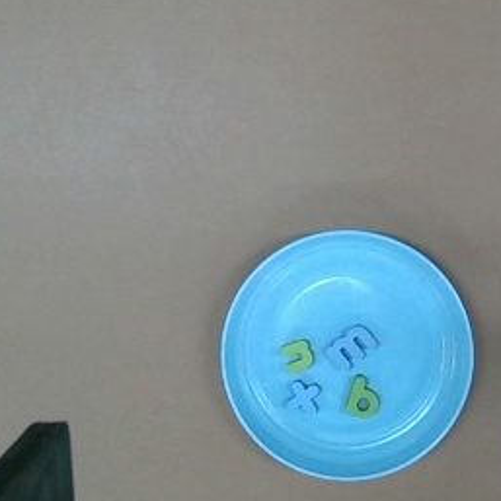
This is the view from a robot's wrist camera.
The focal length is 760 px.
is the blue plate near 414,293 thinner than 0.3 m across
Answer yes or no. Yes.
please estimate depth for the blue plate near 414,293
No need to be exact. Approx. 0.61 m.
